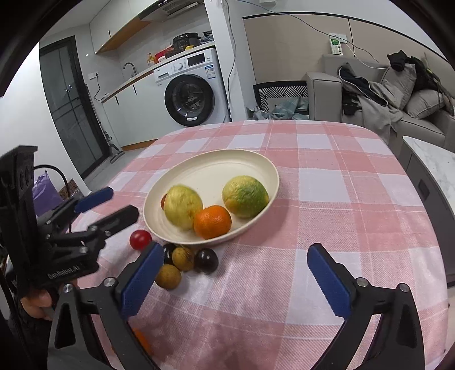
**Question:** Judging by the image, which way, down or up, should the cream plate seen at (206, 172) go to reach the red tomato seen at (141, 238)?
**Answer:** down

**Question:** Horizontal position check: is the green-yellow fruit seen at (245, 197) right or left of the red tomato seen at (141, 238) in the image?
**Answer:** right

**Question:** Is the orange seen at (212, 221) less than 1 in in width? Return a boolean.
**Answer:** False

